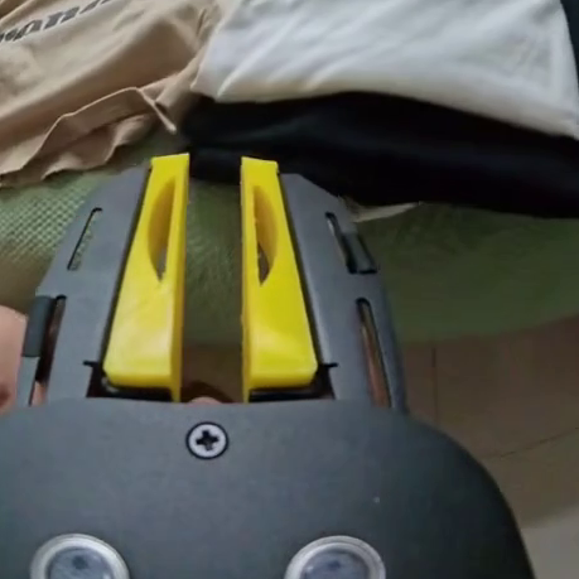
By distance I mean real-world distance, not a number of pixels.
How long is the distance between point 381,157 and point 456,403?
0.64m

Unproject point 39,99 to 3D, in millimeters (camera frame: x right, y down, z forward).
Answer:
(-236, -167, 241)

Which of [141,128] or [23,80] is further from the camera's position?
[23,80]

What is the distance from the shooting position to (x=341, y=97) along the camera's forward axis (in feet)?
0.56

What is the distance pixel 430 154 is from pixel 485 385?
64.3 cm

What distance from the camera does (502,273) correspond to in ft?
0.76

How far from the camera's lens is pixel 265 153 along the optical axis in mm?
190

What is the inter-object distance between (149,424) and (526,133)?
21.1 centimetres

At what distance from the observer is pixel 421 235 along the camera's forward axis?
226mm

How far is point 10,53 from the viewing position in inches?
11.16

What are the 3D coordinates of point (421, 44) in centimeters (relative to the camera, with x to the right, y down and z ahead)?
(7.7, -12.1, 15.1)

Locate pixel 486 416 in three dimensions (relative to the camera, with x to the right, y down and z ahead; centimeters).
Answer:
(38.4, 27.0, 64.7)

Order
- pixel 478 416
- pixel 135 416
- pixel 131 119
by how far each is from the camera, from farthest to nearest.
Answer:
1. pixel 478 416
2. pixel 131 119
3. pixel 135 416

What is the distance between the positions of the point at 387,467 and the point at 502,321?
239 millimetres

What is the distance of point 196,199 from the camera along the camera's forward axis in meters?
0.23

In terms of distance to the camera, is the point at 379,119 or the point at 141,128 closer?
the point at 379,119

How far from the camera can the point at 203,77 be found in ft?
0.62

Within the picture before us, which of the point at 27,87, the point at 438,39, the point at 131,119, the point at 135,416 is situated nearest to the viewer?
the point at 135,416

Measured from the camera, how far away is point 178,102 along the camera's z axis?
205 mm

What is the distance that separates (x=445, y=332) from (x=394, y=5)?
8.59 inches

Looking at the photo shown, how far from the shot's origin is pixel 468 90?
0.15 m

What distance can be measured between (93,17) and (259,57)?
0.29 metres

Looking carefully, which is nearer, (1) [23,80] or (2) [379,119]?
(2) [379,119]
